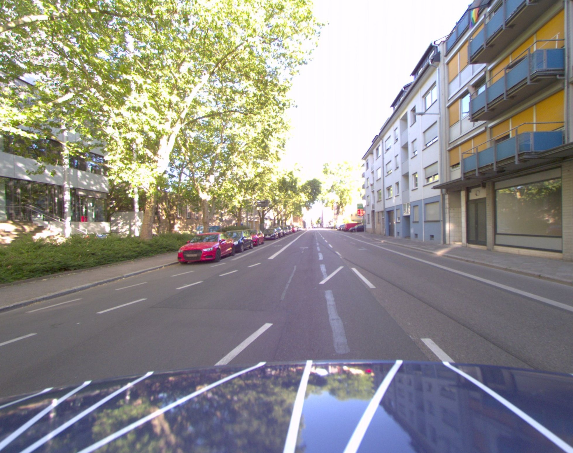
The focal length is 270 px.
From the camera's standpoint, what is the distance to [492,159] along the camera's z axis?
32.7 ft

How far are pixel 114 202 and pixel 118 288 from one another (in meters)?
34.9

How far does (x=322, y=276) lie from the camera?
8555 millimetres

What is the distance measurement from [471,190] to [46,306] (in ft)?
58.6

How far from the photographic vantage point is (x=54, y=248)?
1172 centimetres

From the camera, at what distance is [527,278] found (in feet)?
23.7

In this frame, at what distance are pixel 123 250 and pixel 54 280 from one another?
3.86m

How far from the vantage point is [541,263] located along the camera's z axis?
8755 millimetres

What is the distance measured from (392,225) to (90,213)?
105 feet

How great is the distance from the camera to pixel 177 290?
780 centimetres

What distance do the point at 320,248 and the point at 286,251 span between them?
252 cm

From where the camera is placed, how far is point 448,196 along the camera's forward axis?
16.0 m

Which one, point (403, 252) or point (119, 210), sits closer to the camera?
point (403, 252)

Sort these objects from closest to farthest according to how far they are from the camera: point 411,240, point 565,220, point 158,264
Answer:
point 565,220
point 158,264
point 411,240

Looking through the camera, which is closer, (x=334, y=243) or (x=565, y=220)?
(x=565, y=220)

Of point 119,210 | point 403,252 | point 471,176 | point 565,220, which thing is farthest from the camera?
point 119,210

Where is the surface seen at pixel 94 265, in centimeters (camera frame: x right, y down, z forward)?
(-752, 153, 1135)

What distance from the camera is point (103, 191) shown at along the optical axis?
29.1 metres

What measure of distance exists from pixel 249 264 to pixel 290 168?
22792mm

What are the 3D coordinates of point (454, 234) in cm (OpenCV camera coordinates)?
(1075, 51, 1591)

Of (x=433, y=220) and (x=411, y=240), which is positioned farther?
(x=411, y=240)

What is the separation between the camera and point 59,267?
9.84m

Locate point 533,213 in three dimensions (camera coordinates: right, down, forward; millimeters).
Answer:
(11916, -597, 11657)
